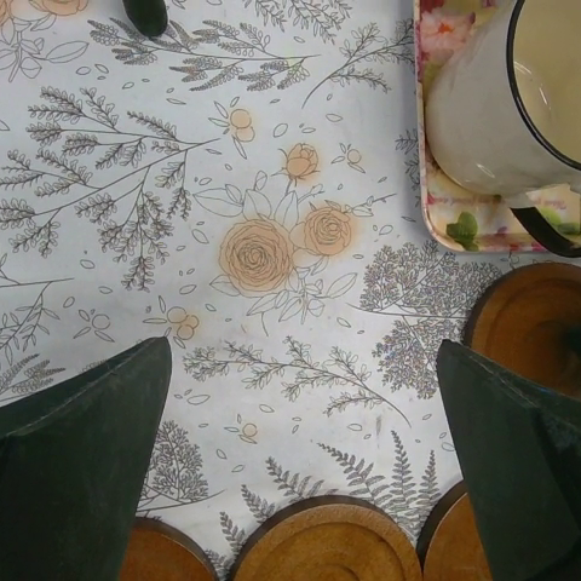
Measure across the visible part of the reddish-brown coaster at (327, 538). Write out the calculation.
Physical span ≈ 8.6 cm
Edge pixels: (251, 538), (406, 538)
Span in pixels = 406 − 251 = 155 px
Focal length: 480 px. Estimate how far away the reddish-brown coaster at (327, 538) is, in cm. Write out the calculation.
Distance from the camera = focal length × physical span / span in pixels = 480 × 8.6 / 155 = 26.6 cm
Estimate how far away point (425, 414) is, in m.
0.275
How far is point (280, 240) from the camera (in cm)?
25.4
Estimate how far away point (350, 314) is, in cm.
26.3
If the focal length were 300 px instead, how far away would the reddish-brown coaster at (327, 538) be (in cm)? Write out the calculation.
Distance from the camera = focal length × physical span / span in pixels = 300 × 8.6 / 155 = 16.6 cm
